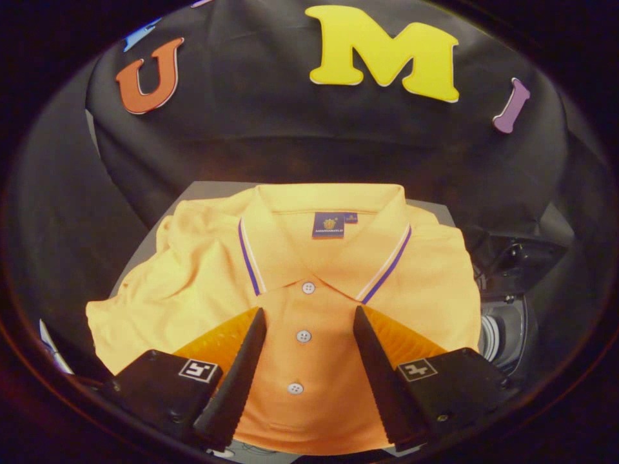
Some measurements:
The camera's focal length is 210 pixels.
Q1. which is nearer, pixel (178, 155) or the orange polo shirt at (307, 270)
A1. The orange polo shirt at (307, 270).

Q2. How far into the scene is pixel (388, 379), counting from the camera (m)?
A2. 0.060m.

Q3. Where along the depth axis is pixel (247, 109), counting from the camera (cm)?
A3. 42.3cm.

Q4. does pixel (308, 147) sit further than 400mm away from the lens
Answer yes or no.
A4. Yes.

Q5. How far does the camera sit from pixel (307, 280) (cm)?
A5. 14.3cm.

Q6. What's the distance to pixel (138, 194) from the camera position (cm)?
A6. 63.0cm.

